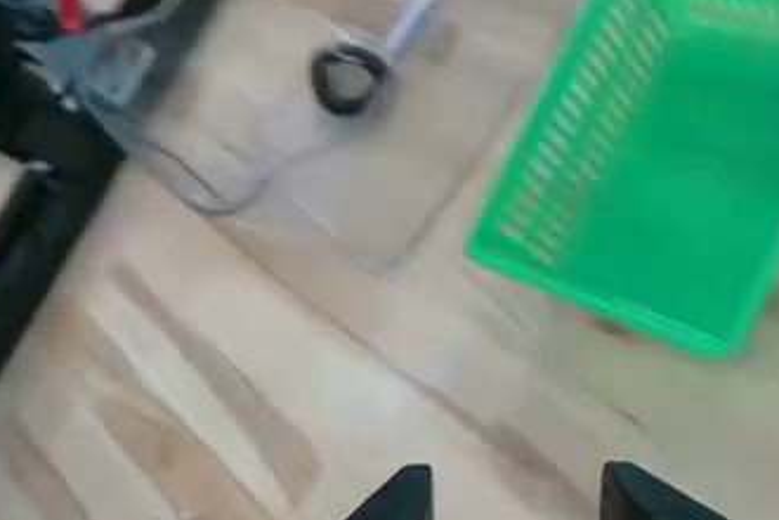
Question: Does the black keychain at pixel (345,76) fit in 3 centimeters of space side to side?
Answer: nope

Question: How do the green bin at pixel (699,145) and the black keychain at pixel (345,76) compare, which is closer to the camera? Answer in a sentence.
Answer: Of the green bin at pixel (699,145) and the black keychain at pixel (345,76), the shallower in depth is the green bin.

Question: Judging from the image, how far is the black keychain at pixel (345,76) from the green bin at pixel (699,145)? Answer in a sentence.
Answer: Taking depth into account, the black keychain at pixel (345,76) and the green bin at pixel (699,145) are 21.1 centimeters apart.

